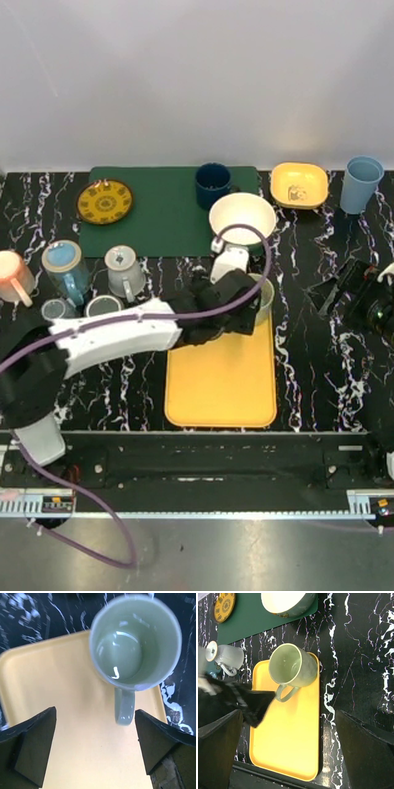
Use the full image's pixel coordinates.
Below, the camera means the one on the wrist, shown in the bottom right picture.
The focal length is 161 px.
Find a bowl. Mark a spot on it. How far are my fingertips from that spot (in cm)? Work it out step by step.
Where the fingertips would meet: at (288, 713), depth ≈ 14.9 cm
Bowl: at (288, 602), depth ≈ 42.5 cm
Ahead = object depth - fingertip depth = 42.5 - 14.9 = 27.6 cm
Right of the fingertips ≈ -0.4 cm
Down from the fingertips ≈ -26.2 cm
Straight-line distance = sqrt(ahead^2 + right^2 + down^2) = sqrt(27.6^2 + (-0.4)^2 + (-26.2)^2) = 38.1 cm
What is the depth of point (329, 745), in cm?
35.7
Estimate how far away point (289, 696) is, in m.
0.40
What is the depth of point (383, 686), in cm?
30.8
